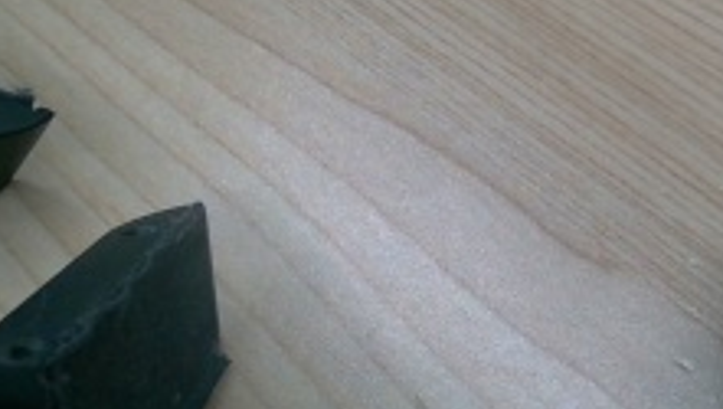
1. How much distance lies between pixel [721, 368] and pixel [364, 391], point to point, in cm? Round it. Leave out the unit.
5
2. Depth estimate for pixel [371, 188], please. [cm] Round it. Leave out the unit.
11
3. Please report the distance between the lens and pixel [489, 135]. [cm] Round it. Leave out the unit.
11
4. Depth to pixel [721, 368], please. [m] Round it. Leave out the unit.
0.09
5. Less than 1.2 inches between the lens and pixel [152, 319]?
No
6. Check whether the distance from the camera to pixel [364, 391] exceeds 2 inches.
Yes
